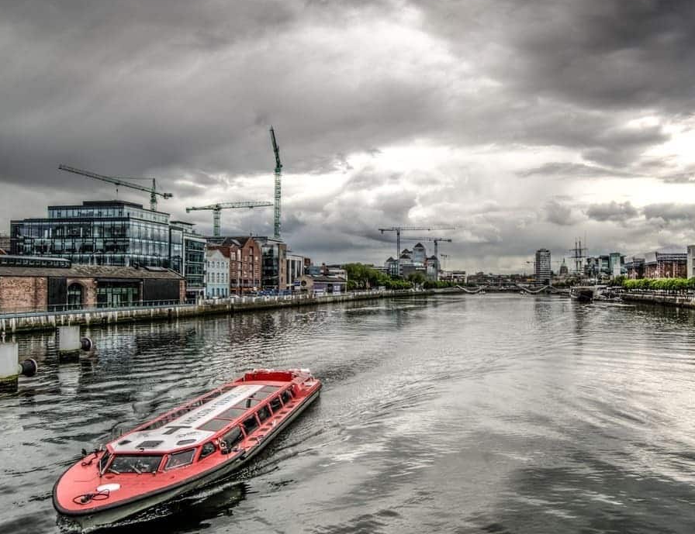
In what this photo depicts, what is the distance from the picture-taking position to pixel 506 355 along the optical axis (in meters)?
55.4

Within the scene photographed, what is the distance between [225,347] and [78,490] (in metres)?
43.4

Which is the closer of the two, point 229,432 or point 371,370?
point 229,432

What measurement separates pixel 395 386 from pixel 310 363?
41.5 feet

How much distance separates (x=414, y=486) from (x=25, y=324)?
67829mm

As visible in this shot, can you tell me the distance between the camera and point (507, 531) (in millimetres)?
16986

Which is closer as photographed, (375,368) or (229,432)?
(229,432)

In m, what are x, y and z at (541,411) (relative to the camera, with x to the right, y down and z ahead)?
(12.13, 9.08, 31.63)

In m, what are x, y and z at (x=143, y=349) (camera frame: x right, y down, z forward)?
(-22.20, 9.17, 59.54)

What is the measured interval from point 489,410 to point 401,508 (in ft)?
49.5

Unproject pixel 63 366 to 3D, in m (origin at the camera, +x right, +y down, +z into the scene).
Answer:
(-24.69, 8.84, 48.25)

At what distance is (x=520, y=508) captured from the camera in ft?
60.7

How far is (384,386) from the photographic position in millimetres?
40109

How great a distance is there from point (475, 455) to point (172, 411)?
14952 mm

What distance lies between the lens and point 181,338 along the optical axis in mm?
71246

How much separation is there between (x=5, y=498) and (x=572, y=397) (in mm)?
31431

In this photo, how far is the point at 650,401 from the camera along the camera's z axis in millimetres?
33010

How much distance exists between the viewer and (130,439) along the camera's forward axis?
21426mm

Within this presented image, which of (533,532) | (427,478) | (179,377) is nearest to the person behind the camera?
(533,532)

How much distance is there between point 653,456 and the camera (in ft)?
75.9

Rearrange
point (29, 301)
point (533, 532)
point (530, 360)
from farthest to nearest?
point (29, 301) > point (530, 360) > point (533, 532)

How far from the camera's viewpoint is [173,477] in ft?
64.0

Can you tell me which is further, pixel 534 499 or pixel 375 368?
pixel 375 368
